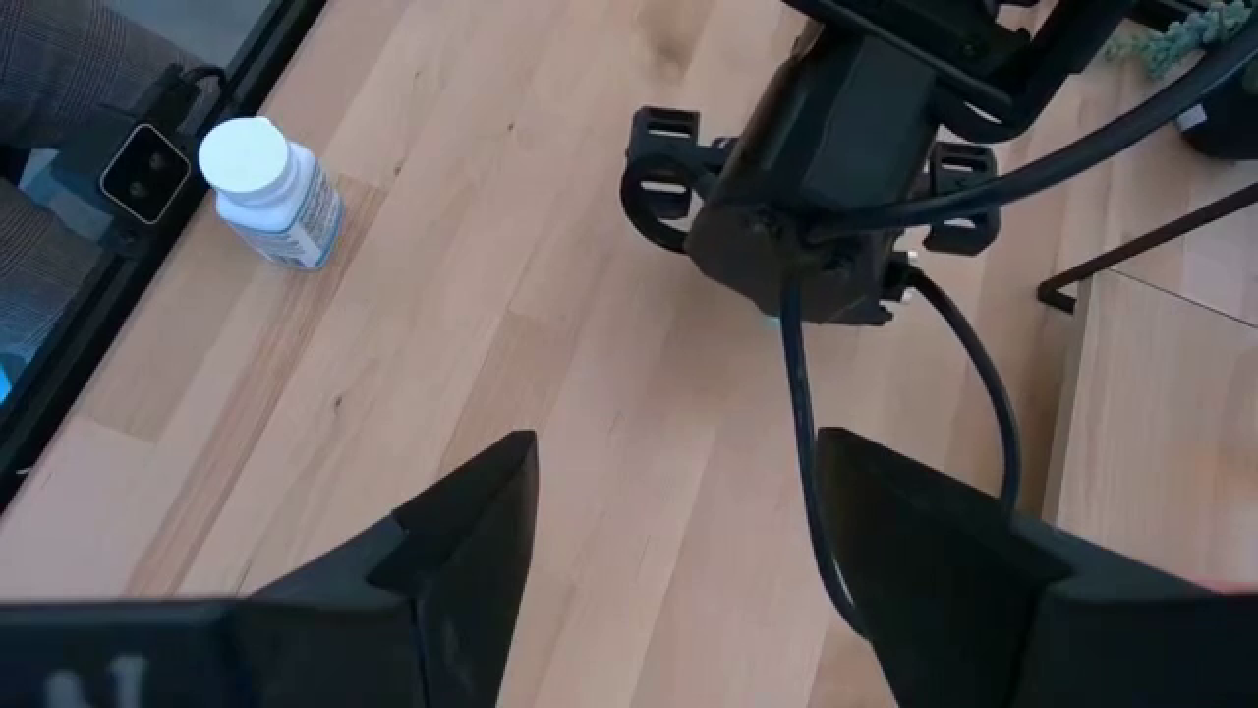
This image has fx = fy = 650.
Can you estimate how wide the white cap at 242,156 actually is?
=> 39 millimeters
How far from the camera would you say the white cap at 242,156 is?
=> 300 millimeters
